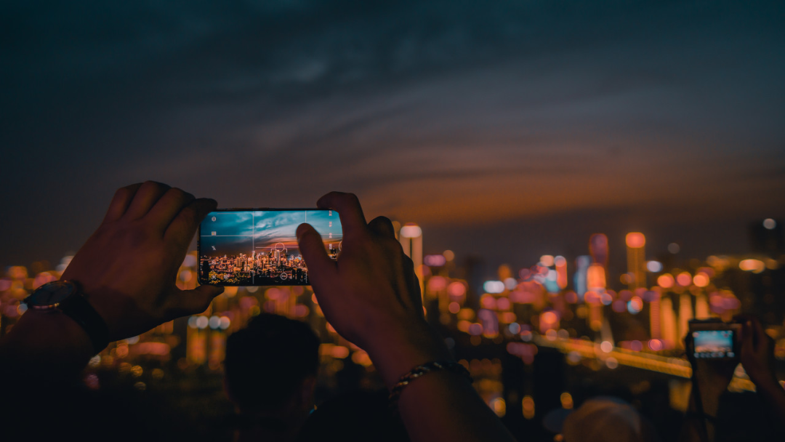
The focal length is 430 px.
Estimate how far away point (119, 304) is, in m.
0.310
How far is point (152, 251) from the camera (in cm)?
32.6
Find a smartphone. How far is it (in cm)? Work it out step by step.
Location: (261, 245)
Edges: (198, 254), (342, 232)
Size in pixels = sqrt((342 - 198)^2 + (254 - 232)^2) = 146 px
Actual size ≈ 16.4 cm
Depth = focal length * actual size / size in pixels = 430 * 16.4 / 146 = 48.3 cm
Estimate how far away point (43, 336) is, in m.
0.274
